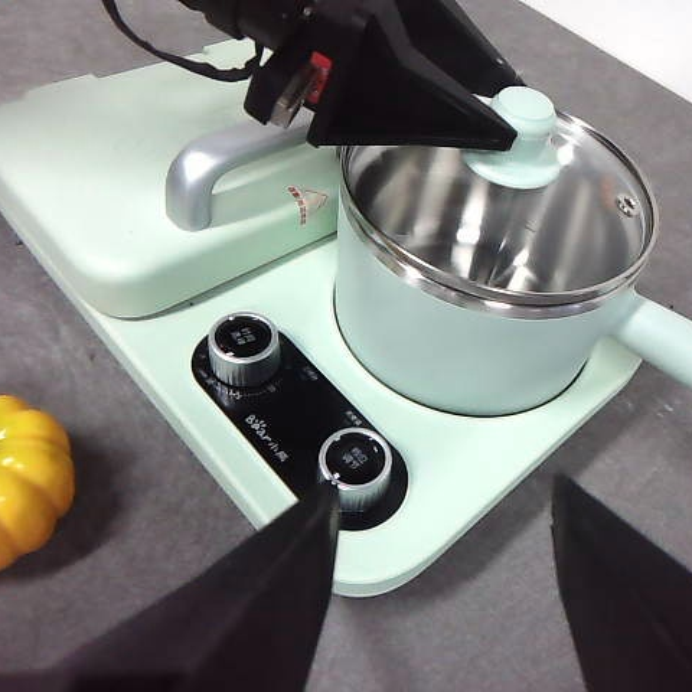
**If the pumpkin at (16, 482) were turned to face the steamer at (462, 332), would it be facing to the right or left in the photo?**
Right.

**Is pulling the lid at (584, 180) to the left in the photo a way to move it away from the steamer at (462, 332)?**
No.

**Which way, left or right, should the view swing so the shot moves off the pumpkin at (16, 482) and onto the lid at (584, 180)?**
Right.

**With scissors working down from the picture's top, which of the lid at (584, 180) or the steamer at (462, 332) do they reach first?**
The lid.

**Does a band rising from the image's bottom edge touch the steamer at (462, 332) before it touches the pumpkin at (16, 482)?**
No.

